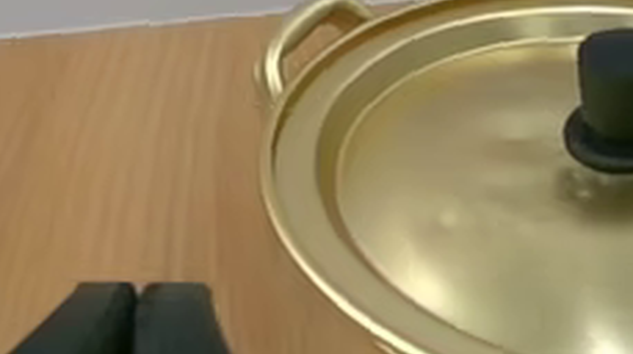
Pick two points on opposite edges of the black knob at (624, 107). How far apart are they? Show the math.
Real size ≈ 3.3 cm
Edges: (624, 29), (624, 172)
Apparent size = 172 - 29 = 143 px
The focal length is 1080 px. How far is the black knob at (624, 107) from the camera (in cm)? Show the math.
Distance from the camera = focal length · real size / apparent size = 1080 · 3.3 / 143 = 24.9 cm
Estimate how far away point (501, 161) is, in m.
0.259
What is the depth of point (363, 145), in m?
0.275
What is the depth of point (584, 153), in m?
0.249
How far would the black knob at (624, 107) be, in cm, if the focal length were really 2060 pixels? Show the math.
Distance from the camera = focal length · real size / apparent size = 2060 · 3.3 / 143 = 47.5 cm
